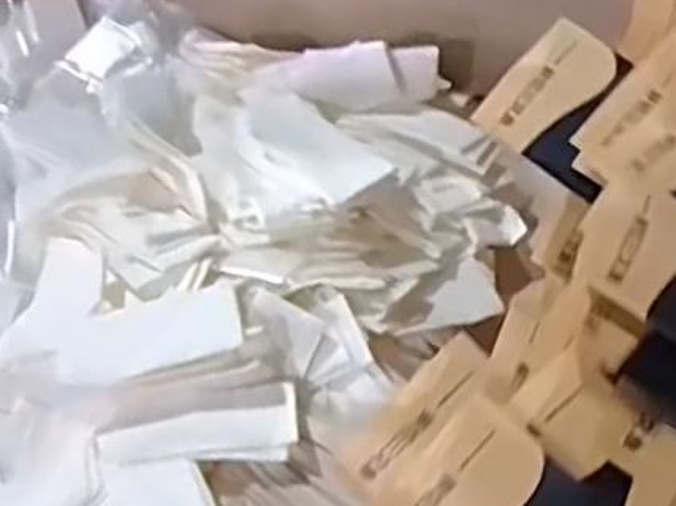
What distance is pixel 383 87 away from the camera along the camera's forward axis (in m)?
0.629

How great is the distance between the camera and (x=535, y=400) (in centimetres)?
35.7

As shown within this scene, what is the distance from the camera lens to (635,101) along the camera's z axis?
430 millimetres

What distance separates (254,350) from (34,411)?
0.140m

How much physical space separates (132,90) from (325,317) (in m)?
0.246

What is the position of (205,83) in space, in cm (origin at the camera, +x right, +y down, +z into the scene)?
(-9.6, -12.1, 69.6)

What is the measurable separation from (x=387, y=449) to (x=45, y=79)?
435mm

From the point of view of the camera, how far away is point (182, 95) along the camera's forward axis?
2.243ft

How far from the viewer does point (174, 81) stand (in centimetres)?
68.7

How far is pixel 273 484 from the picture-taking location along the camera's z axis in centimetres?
52.1

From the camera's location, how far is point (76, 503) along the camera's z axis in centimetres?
51.5

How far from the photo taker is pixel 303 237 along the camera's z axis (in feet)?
1.878

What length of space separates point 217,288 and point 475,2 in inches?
11.40

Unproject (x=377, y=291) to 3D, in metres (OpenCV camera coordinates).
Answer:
(0.022, 0.022, 0.541)

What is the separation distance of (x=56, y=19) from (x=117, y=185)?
7.95 inches

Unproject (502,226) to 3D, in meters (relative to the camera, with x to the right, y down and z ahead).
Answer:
(0.104, -0.016, 0.618)

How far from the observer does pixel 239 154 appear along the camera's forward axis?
0.594 meters
